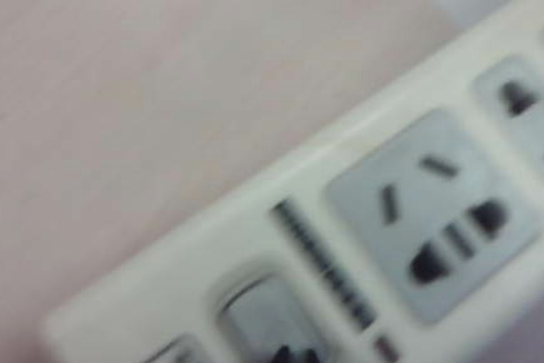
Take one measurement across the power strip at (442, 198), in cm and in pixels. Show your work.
True span ≈ 5.2 cm
Opposite edges: (374, 97), (521, 314)
Apparent span = √((521 - 374)² + (314 - 97)²) = 262 px
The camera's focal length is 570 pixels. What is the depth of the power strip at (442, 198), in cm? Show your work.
Distance from the camera = focal length · true span / apparent span = 570 · 5.2 / 262 = 11.3 cm
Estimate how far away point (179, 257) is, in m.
0.106
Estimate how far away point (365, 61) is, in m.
0.159
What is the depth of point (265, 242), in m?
0.107
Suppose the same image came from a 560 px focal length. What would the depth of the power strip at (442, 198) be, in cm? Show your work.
Distance from the camera = focal length · true span / apparent span = 560 · 5.2 / 262 = 11.1 cm
